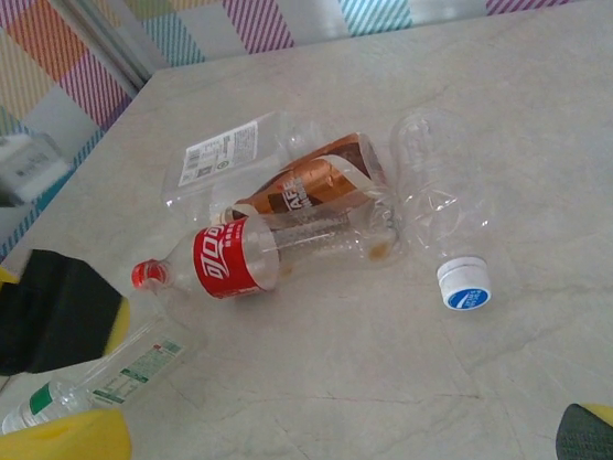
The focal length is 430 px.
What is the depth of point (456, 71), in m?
0.45
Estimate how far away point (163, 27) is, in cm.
66.9
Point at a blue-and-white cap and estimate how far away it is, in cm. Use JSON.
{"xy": [463, 276], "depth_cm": 26.6}
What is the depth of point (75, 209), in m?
0.58
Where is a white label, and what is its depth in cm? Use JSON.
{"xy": [229, 149], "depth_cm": 42.9}
